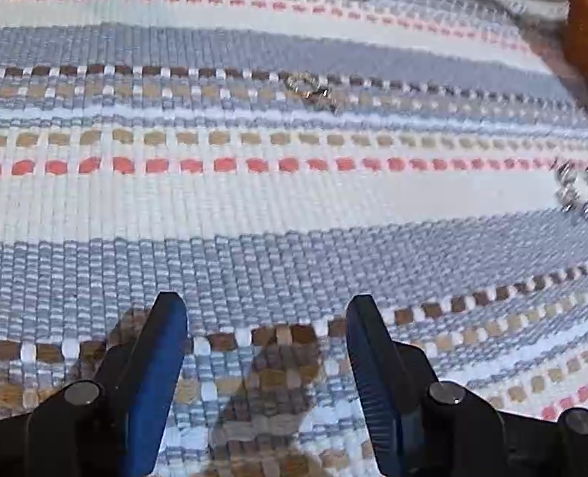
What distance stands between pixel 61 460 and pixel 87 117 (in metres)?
0.14

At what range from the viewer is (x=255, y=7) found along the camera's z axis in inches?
9.58

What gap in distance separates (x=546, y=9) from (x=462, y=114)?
0.29 metres

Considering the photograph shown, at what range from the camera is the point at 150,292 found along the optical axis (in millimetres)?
138

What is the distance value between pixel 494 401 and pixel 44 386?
0.15 meters

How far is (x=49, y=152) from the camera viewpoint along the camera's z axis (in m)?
0.15

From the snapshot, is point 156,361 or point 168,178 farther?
point 168,178

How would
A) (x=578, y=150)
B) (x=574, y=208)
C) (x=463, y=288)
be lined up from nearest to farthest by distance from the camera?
(x=463, y=288) < (x=574, y=208) < (x=578, y=150)

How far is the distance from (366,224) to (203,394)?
89 mm

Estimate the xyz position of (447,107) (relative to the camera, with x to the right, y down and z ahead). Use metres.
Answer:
(0.086, -0.071, 0.242)

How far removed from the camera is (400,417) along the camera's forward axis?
2.97 inches

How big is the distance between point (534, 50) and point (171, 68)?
0.31 metres

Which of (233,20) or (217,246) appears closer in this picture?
(217,246)

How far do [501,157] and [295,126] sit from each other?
0.12 metres

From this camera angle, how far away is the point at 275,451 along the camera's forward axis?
0.12 meters

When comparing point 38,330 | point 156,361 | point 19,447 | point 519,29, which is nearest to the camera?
point 19,447

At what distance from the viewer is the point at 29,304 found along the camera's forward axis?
0.12 m

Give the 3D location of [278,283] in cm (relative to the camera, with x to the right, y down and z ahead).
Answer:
(-0.5, 1.5, 15.3)

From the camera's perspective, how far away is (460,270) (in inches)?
7.06

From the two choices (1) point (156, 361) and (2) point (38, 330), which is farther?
(2) point (38, 330)

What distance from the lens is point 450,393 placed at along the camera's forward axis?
0.08m

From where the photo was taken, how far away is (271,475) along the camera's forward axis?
0.12m

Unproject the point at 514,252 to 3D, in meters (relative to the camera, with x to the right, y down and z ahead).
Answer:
(0.100, 0.009, 0.194)
